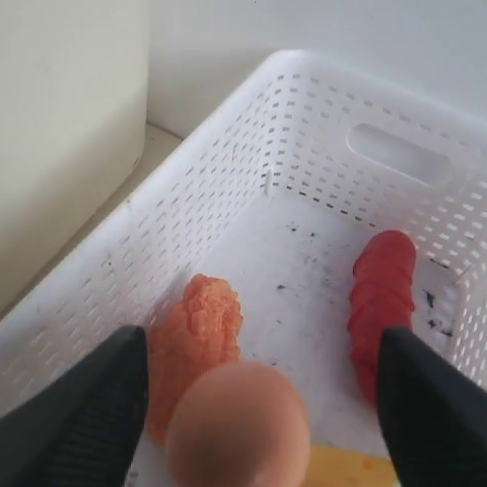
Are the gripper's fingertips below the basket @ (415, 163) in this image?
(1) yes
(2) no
1
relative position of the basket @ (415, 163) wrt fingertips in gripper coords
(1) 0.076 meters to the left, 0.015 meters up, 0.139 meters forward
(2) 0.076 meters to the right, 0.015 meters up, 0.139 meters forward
2
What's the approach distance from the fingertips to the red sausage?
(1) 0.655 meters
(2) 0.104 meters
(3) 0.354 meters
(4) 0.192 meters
2
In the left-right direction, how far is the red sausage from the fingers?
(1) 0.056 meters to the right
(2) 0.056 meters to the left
1
